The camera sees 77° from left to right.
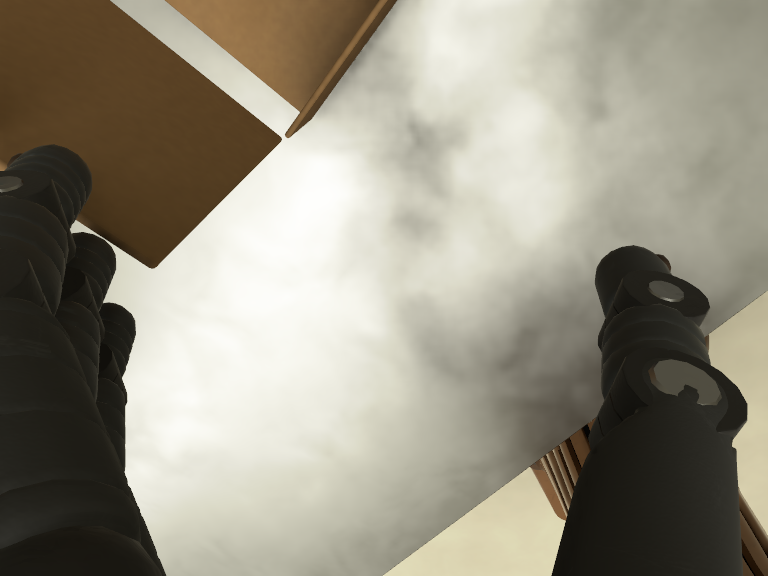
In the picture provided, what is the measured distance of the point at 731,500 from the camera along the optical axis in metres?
0.07

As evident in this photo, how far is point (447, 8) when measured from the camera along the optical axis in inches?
10.75

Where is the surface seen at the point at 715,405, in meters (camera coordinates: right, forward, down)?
(0.058, 0.085, 0.020)

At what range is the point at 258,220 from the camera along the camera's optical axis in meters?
0.33

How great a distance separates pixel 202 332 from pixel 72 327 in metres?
0.29

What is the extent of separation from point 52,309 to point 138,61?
158mm

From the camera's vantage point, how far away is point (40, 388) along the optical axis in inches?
2.09

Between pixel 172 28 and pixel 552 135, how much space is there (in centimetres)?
23.5

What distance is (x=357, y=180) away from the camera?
1.043 feet

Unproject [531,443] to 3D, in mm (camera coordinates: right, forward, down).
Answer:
(126, 415, 133)

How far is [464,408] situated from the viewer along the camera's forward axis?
1.313ft

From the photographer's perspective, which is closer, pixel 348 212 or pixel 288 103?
pixel 288 103

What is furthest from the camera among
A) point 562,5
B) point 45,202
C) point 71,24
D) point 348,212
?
point 348,212

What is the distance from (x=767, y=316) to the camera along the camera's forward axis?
121.0cm

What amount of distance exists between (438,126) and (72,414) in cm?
28.2

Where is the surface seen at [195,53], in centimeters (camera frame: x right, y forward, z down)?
(-11.1, 28.7, -13.8)

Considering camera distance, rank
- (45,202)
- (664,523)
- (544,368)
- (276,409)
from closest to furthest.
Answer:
(664,523), (45,202), (544,368), (276,409)

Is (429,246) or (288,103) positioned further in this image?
(429,246)

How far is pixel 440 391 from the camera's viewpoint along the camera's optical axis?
393 millimetres

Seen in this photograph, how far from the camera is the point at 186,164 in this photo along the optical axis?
0.18m

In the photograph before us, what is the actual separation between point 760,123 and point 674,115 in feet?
0.17

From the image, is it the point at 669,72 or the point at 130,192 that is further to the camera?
the point at 669,72

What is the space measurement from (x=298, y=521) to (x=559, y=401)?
0.27 m
